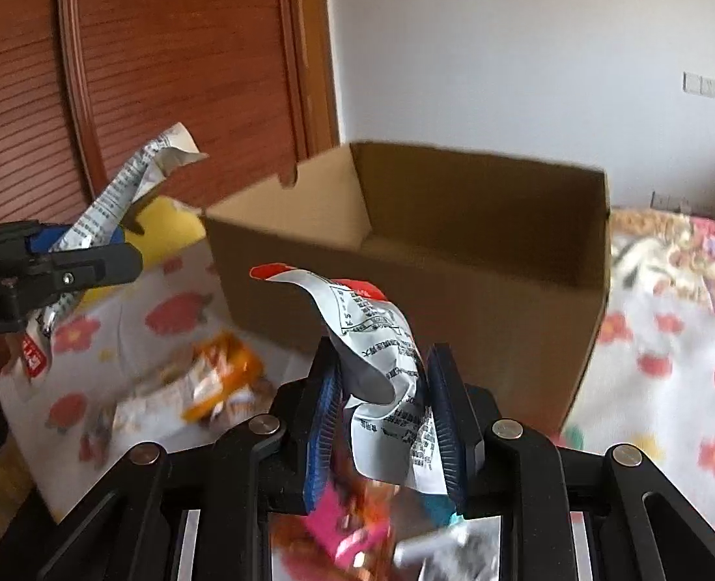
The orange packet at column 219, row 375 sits 29 centimetres from the camera.
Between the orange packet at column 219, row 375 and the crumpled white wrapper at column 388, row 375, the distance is 22 centimetres.
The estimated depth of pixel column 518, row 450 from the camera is 7 centimetres.
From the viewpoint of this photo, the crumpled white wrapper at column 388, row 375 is 10 centimetres away.
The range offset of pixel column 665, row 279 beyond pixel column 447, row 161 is 34 centimetres.
